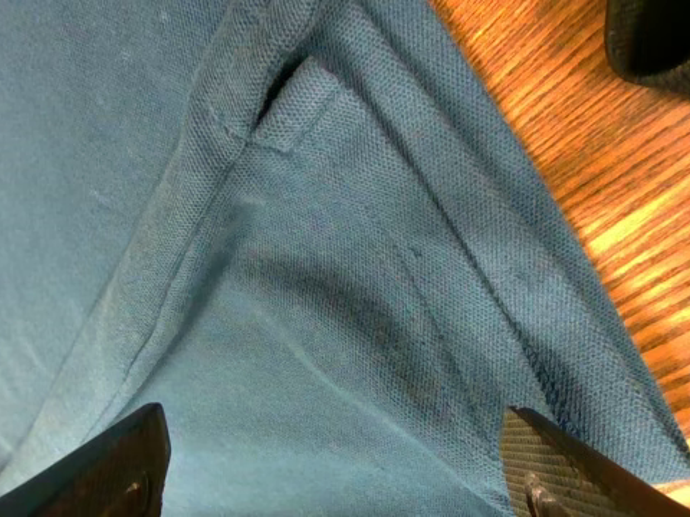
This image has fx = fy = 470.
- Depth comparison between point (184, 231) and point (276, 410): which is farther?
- Point (276, 410) is the more distant one.
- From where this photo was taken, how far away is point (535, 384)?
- It's about 0.125 meters away.
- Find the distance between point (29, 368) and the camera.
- Around 0.245 meters.
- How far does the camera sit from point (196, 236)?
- Around 0.149 meters.
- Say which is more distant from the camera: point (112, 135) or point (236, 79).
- Point (112, 135).
